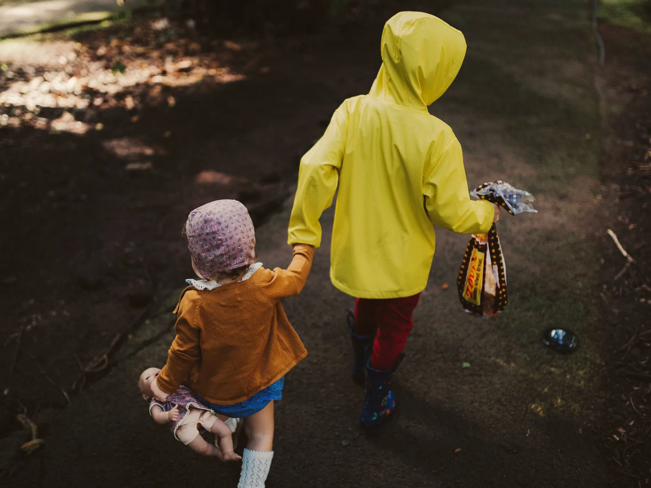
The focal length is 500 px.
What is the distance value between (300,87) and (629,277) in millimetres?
4651

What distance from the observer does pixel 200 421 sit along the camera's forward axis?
1895 mm

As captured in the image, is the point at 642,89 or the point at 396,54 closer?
the point at 396,54

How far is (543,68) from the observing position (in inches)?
300

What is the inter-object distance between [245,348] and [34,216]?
3109 millimetres

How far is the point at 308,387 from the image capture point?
9.30ft

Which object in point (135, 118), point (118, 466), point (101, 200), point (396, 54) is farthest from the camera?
point (135, 118)

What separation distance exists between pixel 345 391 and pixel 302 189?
1289 millimetres

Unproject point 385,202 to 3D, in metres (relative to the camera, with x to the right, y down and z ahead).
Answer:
(0.25, -0.17, 2.13)

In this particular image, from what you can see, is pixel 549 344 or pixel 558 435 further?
pixel 549 344

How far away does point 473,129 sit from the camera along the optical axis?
5761 mm

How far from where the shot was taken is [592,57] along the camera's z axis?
8053 millimetres

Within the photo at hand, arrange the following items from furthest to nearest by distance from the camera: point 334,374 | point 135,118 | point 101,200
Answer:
point 135,118 > point 101,200 > point 334,374

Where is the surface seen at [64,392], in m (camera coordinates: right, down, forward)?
(-1.42, 0.81, 2.73)

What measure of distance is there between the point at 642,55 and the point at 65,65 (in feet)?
28.2

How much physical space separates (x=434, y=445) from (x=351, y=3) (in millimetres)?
9559

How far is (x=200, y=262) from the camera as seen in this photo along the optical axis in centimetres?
174

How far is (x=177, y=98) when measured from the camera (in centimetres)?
619

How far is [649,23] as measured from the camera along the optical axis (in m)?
9.74

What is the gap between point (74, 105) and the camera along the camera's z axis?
19.2 ft

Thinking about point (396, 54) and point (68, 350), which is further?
point (68, 350)

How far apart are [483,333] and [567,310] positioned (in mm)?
631

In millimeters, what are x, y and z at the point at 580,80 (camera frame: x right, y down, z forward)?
(3604, -2304, 7165)
